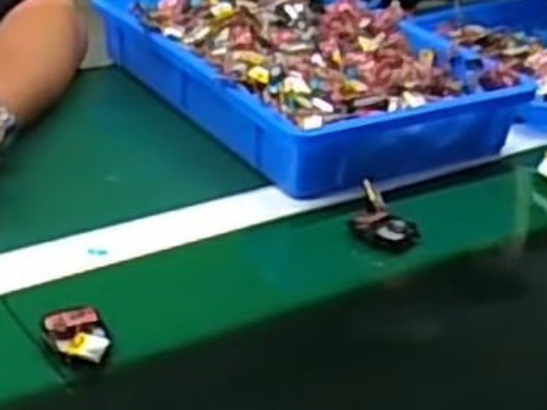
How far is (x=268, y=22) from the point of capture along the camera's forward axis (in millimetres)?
977

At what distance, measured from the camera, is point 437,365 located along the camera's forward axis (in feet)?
5.149

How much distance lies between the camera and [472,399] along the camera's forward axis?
5.027 ft

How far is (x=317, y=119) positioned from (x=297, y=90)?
60 mm

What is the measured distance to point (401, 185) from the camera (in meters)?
0.856

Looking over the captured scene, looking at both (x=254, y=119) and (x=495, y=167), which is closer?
(x=254, y=119)

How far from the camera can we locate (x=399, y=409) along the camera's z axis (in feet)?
5.186

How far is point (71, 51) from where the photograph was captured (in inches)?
35.76

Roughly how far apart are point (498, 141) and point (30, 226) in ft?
1.296

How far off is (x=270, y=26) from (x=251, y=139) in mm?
209

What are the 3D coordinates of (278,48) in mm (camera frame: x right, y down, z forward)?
(3, -140, 932)

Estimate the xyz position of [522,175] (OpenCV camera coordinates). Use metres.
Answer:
(0.203, -0.023, 0.857)

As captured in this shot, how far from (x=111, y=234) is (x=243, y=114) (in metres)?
0.153

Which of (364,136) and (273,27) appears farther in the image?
(273,27)

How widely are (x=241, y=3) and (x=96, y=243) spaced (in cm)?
37.5

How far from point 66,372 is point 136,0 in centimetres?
52.3

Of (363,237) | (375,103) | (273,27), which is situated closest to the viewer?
(363,237)

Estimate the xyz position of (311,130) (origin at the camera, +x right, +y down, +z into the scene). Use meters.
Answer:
(0.027, -0.054, 0.757)

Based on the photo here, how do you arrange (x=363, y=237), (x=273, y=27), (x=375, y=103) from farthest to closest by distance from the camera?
1. (x=273, y=27)
2. (x=375, y=103)
3. (x=363, y=237)

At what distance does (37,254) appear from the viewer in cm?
70.1

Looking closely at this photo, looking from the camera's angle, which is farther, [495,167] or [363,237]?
[495,167]

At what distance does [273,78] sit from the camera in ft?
2.762

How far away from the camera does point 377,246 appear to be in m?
0.741
